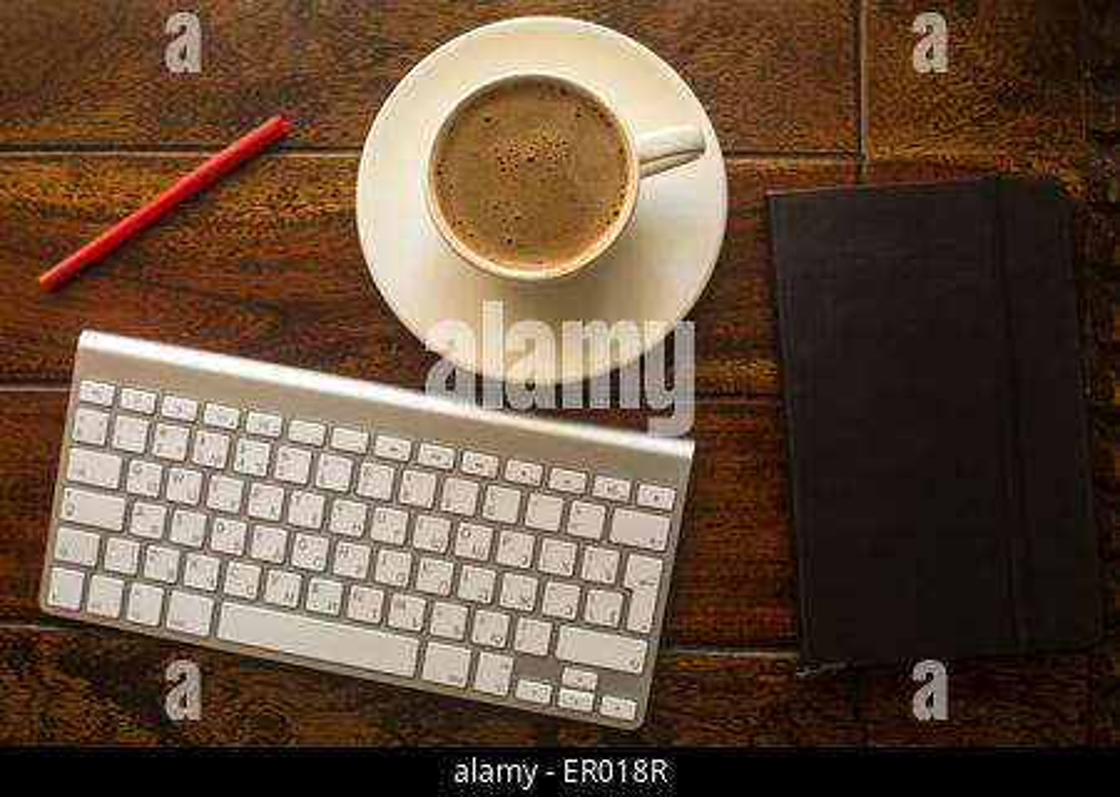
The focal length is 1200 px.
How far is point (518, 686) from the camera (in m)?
0.546
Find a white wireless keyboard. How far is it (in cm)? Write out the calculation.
Position in the image: (364, 531)
Edge pixels: (60, 466), (668, 586)
Size in pixels = √((668 − 60)² + (586 − 466)²) = 620 px
Physical size ≈ 28.2 cm
Depth = focal length × physical size / size in pixels = 1200 × 28.2 / 620 = 54.6 cm
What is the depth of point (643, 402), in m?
0.558
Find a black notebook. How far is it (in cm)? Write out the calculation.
Position in the image: (937, 422)
Edge pixels: (917, 188), (956, 656)
Size in pixels = √((956 − 917)² + (656 − 188)²) = 470 px
Physical size ≈ 21.3 cm
Depth = focal length × physical size / size in pixels = 1200 × 21.3 / 470 = 54.4 cm
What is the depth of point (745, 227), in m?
0.555
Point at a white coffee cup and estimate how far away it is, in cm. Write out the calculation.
Position in the image: (635, 150)
Edge pixels: (429, 212), (703, 138)
Size in pixels = √((703 − 429)² + (212 − 138)²) = 284 px
Physical size ≈ 11.7 cm
Depth = focal length × physical size / size in pixels = 1200 × 11.7 / 284 = 49.4 cm
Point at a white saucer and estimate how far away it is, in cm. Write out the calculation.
Position in the image: (591, 292)
Edge pixels: (359, 190), (725, 205)
Size in pixels = √((725 − 359)² + (205 − 190)²) = 366 px
Physical size ≈ 16.2 cm
Depth = focal length × physical size / size in pixels = 1200 × 16.2 / 366 = 53.1 cm
